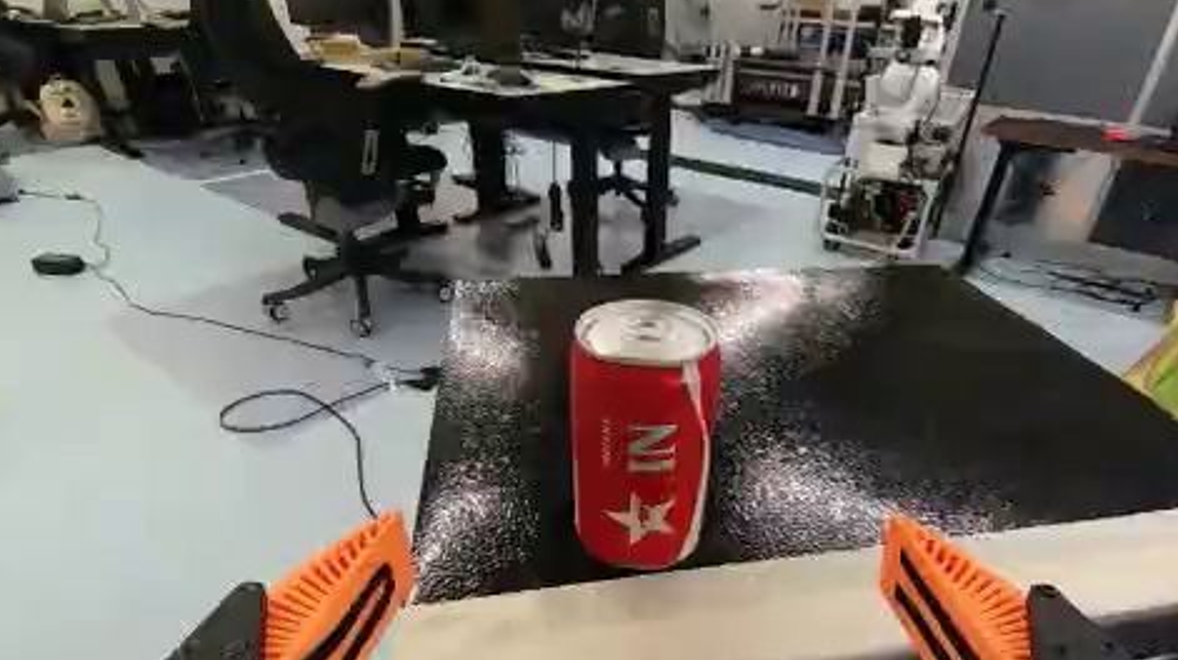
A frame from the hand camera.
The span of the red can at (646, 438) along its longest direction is 112 millimeters.
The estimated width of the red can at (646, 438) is 54 millimeters.
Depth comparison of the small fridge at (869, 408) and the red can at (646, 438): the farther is the small fridge.
